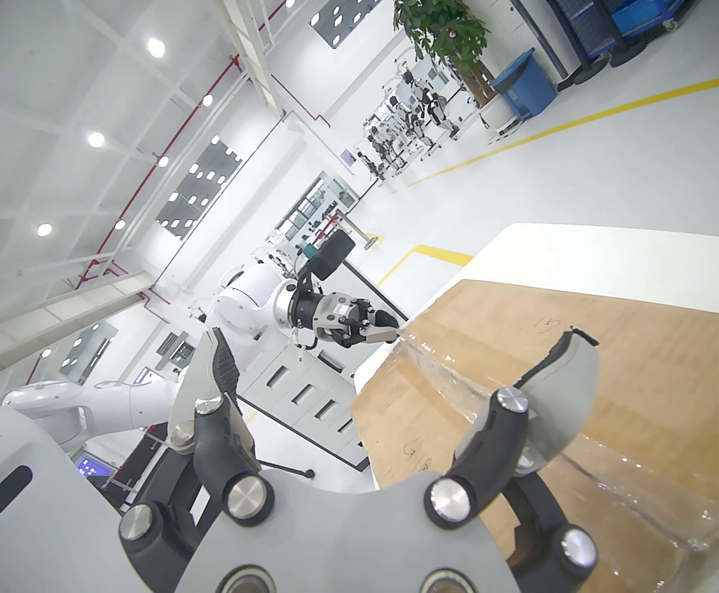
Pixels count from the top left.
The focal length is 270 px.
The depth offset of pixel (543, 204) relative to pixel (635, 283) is 1.3 m.
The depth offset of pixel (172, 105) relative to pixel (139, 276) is -1.1 m.
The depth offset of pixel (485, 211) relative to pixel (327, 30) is -2.2 m.
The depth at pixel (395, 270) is 2.6 m.
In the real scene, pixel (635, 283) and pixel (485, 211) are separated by 1.9 m, point to point.
